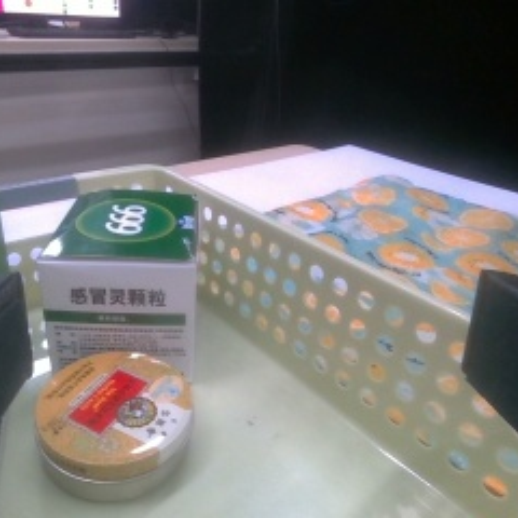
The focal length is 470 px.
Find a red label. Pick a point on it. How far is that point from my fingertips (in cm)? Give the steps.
Where the fingertips would meet: at (241, 290), depth ≈ 11.4 cm
Red label: at (93, 415), depth ≈ 20.7 cm
Ahead = object depth − fingertip depth = 20.7 − 11.4 = 9.3 cm
Right of the fingertips ≈ -5.7 cm
Down from the fingertips ≈ 6.2 cm
Total distance = √(ahead² + right² + down²) = √(9.3² + (-5.7)² + 6.2²) = 12.5 cm
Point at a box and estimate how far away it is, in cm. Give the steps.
Location: (115, 260)
Edges: (42, 283), (195, 283)
Apparent span = 195 − 42 = 153 px
True span ≈ 7.4 cm
Depth = focal length × true span ÷ apparent span = 470 × 7.4 ÷ 153 = 22.7 cm
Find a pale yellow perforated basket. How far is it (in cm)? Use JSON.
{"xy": [348, 428], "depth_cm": 23.6}
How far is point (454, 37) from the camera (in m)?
0.863
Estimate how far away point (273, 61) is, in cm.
144.1
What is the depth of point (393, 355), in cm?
21.1
